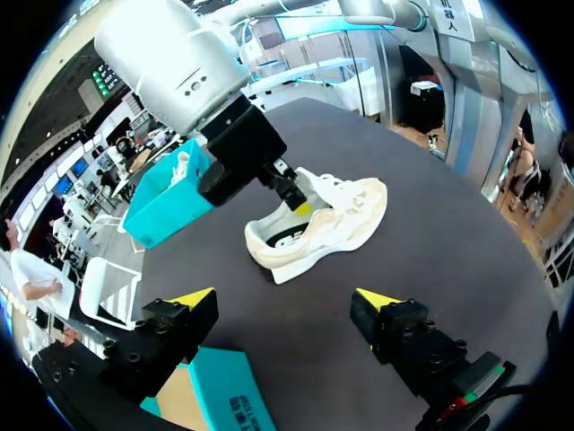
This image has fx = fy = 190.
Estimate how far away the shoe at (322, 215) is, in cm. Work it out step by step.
Actual size ≈ 21.1 cm
Edges: (271, 272), (353, 181)
Size in the image = √((353 - 271)² + (272 - 181)²) = 122 px
Depth = focal length · actual size / size in the image = 190 · 21.1 / 122 = 32.9 cm
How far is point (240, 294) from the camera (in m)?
0.350
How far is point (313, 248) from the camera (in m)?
0.294
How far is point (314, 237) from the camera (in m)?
0.281
